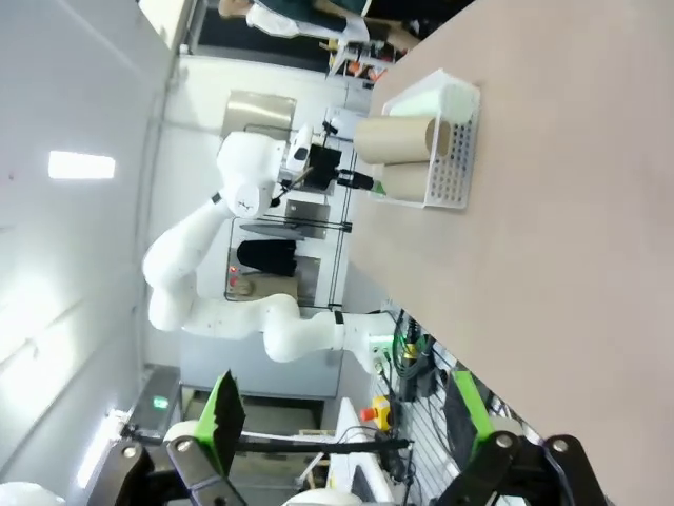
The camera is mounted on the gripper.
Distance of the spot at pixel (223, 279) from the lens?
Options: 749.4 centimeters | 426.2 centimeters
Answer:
426.2 centimeters
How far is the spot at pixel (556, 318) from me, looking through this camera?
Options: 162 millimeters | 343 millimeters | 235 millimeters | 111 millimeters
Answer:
343 millimeters
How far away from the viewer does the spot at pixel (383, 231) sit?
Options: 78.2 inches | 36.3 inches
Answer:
36.3 inches
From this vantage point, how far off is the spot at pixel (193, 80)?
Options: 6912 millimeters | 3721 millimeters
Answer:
3721 millimeters
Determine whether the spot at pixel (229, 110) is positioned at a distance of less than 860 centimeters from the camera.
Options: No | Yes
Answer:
Yes
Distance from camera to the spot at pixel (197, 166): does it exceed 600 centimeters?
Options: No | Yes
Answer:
No
